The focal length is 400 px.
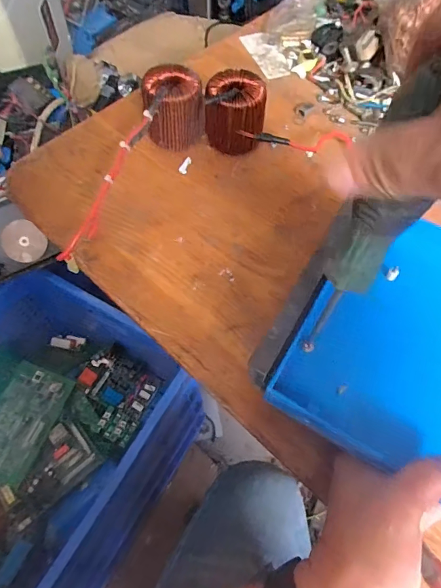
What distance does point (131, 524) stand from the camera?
2.572ft

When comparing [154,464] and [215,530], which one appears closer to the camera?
[215,530]

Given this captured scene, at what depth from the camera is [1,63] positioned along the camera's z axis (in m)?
1.236

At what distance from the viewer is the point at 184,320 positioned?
0.369m

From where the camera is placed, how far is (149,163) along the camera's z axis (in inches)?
18.11

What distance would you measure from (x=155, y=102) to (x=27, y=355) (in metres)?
0.727

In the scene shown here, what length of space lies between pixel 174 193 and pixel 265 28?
1.091ft

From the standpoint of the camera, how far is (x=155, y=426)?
0.662m

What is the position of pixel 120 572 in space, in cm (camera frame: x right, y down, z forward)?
(-20.2, 56.2, 80.9)

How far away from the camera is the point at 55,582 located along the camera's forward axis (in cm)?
54.7

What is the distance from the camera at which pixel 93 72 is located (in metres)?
0.986

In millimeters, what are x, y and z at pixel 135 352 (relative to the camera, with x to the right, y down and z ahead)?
(-192, 131, 905)

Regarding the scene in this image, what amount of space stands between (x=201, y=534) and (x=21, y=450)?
1.427ft

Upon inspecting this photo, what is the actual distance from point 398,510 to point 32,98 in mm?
1052

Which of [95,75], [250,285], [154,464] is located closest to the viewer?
[250,285]

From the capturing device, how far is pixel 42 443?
29.95 inches

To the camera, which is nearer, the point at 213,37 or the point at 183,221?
the point at 183,221

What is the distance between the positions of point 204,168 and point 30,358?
0.701 meters

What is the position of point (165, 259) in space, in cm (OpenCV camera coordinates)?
(-5.6, -3.5, 40.4)

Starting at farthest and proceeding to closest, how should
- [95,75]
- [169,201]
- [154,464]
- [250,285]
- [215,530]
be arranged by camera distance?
[95,75]
[154,464]
[215,530]
[169,201]
[250,285]

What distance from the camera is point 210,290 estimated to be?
15.24 inches

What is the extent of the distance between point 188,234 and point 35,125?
670 mm

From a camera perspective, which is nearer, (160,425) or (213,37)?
(160,425)
